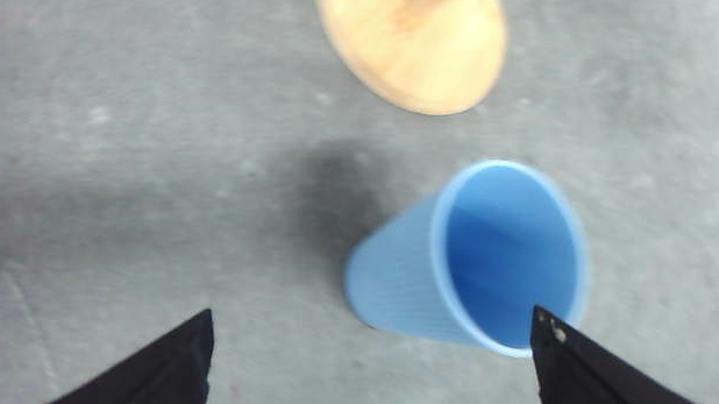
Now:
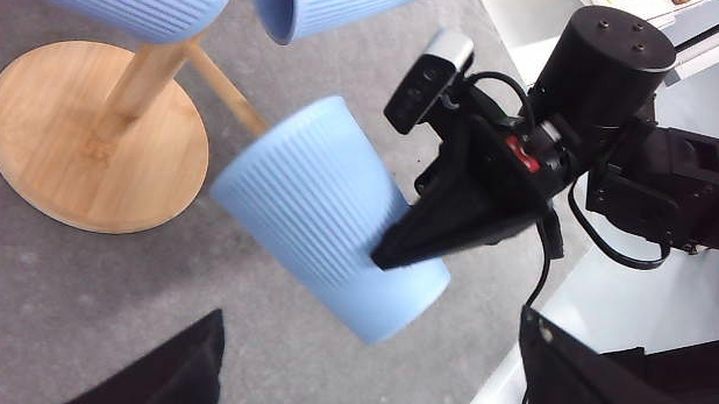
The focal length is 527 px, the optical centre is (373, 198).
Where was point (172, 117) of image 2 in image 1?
[478, 13]
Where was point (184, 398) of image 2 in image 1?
on the gripper
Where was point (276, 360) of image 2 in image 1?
hidden
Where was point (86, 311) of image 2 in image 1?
[359, 169]
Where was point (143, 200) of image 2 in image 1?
[434, 83]
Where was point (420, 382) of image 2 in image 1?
hidden
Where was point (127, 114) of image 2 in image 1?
out of view
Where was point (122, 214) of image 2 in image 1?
[413, 89]
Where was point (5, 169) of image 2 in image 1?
[326, 9]
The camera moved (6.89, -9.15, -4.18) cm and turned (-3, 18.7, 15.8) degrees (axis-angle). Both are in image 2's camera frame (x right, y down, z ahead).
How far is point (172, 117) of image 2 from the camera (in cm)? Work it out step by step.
In image 1: (478, 13)
Lens distortion: small
With the camera's turn undone = (478, 13) rotated by (3, -18.7, -15.8) degrees = (247, -18)
Shift in y = -18 - 117 = -135 px
Pixels from centre = -18 - 198 = -216 px
Depth = (focal length * move down - pixels from centre * move ahead) / shift = (527 * (-9.15) - (-216) * (-4.18)) / (-135) = (-4822.05 - 902.88) / (-135) = -5724.93 / (-135) = 42.4 cm
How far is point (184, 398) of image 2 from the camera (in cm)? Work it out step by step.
In image 1: it moves with the camera, so can't triangulate
Estimated depth ≈ 9.9 cm
